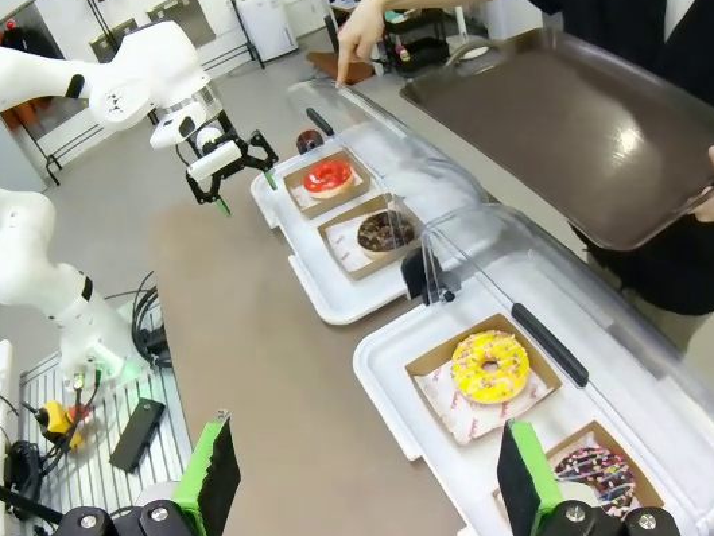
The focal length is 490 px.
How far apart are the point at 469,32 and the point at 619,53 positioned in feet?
10.346

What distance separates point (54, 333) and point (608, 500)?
268.2cm

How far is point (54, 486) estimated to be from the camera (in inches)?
30.73

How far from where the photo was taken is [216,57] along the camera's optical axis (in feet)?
12.637

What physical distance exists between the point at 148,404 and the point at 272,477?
0.411 metres

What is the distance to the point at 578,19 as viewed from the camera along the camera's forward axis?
55.8cm

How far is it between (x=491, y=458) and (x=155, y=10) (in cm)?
407.0

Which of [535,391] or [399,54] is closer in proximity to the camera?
[535,391]

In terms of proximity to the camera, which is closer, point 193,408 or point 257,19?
point 193,408

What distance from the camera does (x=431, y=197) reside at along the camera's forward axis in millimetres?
636

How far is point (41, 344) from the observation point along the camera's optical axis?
7.452ft

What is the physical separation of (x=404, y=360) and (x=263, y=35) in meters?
3.823

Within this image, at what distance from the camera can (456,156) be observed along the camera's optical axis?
233.9 centimetres

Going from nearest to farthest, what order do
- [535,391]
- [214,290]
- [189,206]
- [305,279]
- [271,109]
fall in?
[535,391] < [305,279] < [214,290] < [189,206] < [271,109]

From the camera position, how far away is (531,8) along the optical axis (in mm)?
2815

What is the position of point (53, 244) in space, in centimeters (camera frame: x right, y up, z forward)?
(-204.7, 18.3, 286.7)

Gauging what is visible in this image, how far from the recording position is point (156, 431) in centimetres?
83.0

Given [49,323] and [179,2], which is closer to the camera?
[49,323]

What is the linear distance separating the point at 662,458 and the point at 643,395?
0.082m

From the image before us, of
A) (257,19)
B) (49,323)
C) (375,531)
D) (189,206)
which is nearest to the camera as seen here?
(375,531)

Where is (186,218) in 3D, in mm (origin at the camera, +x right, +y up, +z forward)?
(-362, 107, 997)

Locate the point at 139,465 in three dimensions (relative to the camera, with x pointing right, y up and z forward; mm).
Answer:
(-399, -359, 785)

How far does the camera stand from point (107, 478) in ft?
2.553
